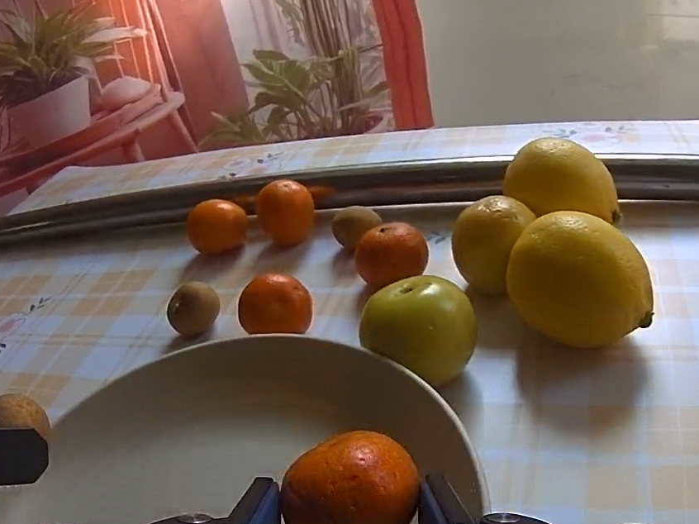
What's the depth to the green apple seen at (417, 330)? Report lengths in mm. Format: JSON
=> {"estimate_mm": 239}
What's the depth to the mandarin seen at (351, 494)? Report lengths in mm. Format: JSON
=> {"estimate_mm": 127}
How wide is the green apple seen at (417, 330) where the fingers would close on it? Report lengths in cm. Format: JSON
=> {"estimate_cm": 4.8}
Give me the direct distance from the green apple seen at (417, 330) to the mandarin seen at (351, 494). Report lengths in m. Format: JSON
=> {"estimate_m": 0.121}
